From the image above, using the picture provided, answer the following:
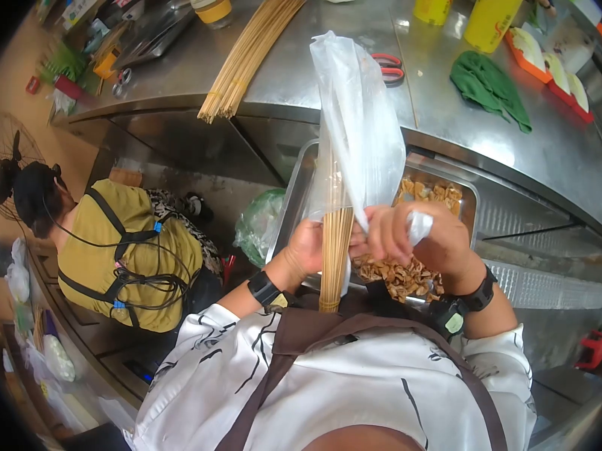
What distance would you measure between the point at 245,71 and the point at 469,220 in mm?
518

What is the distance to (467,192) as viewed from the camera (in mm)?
396

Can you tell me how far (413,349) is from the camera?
179 millimetres

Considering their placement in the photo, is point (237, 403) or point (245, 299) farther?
point (245, 299)

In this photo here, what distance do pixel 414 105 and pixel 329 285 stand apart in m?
0.309

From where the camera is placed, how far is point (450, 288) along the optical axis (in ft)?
0.761

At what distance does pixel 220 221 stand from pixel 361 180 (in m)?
1.110

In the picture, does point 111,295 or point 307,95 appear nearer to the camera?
point 307,95

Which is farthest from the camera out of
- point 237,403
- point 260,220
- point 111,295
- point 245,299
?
point 260,220

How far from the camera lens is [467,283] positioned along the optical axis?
0.204 meters

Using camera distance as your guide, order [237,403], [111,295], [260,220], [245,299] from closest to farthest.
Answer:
[237,403] < [245,299] < [111,295] < [260,220]

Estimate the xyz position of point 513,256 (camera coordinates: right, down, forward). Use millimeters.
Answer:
(1245, 200, 928)

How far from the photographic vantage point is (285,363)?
18.0 centimetres

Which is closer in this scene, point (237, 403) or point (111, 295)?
point (237, 403)

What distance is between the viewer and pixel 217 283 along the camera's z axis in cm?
72.7

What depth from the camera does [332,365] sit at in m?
0.166

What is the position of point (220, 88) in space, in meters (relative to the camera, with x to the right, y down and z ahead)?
(-0.143, -0.233, 0.331)

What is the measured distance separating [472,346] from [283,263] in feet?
1.020

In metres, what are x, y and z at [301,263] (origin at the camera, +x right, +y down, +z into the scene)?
(0.000, 0.056, 0.342)

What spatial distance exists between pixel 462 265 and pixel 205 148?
1229 mm

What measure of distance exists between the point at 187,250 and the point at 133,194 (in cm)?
24.6

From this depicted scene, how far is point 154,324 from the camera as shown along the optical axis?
54.6 cm

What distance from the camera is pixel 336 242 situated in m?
0.294
